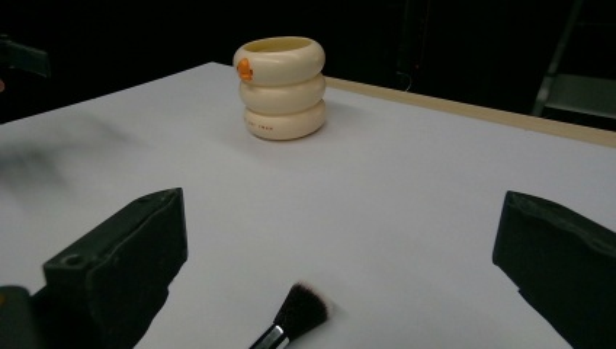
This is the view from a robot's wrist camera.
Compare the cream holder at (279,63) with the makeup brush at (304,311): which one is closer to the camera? the makeup brush
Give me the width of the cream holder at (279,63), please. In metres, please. 0.096 metres
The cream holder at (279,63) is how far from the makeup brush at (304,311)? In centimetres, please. 23.6 centimetres
